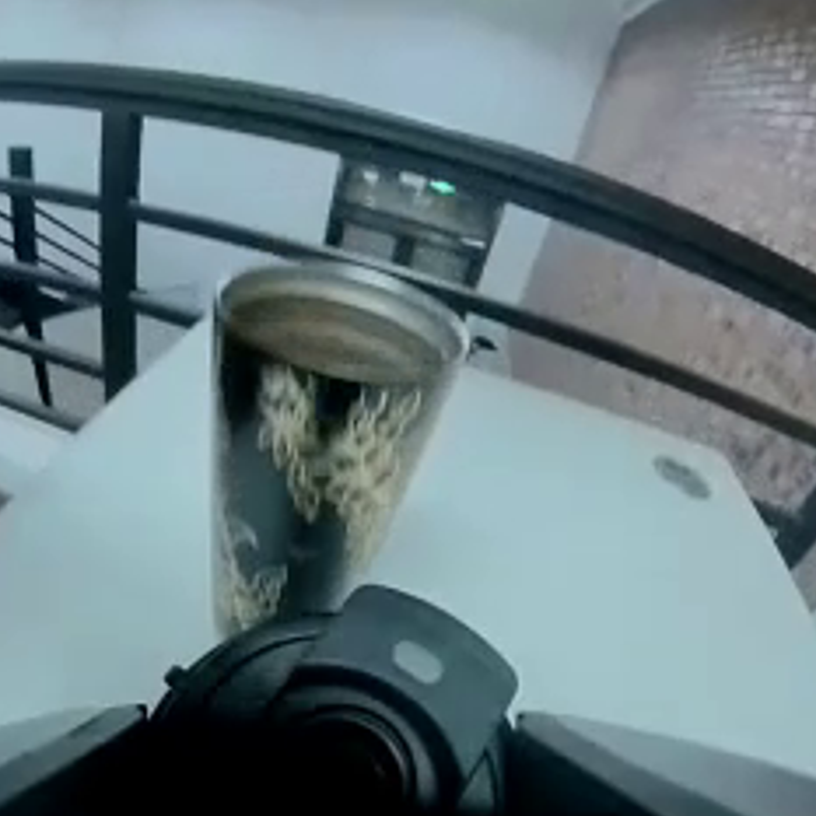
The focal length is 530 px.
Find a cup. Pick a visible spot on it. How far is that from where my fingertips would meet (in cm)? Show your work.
Where the fingertips would meet: at (305, 708), depth ≈ 10.7 cm
Cup: at (330, 362), depth ≈ 14.6 cm
Ahead = object depth - fingertip depth = 14.6 - 10.7 = 3.9 cm
Right of the fingertips ≈ 0.5 cm
Down from the fingertips ≈ -8.1 cm
Straight-line distance = √(ahead² + right² + down²) = √(3.9² + 0.5² + (-8.1)²) = 9.0 cm
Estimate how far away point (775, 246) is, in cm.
129.4
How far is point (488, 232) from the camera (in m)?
5.502
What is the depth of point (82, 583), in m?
0.261
